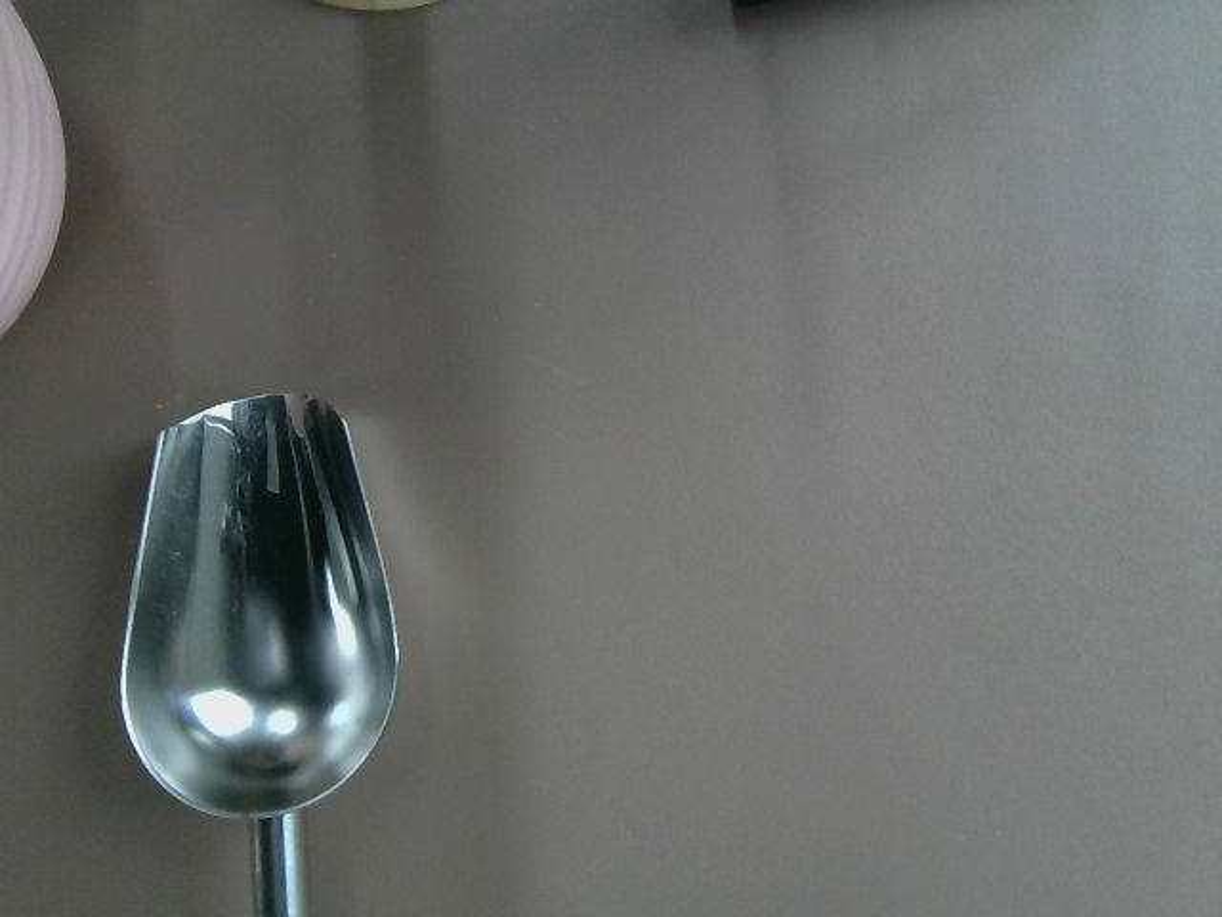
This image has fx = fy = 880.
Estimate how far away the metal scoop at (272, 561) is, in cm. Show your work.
True span ≈ 14.6 cm
Opposite edges: (240, 817), (294, 396)
Span in pixels = sqrt((294 - 240)^2 + (817 - 396)^2) = 424 px
Distance from the camera = focal length * true span / span in pixels = 880 * 14.6 / 424 = 30.3 cm
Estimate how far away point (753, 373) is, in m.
0.329
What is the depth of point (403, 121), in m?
0.328
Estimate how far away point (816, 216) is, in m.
0.326
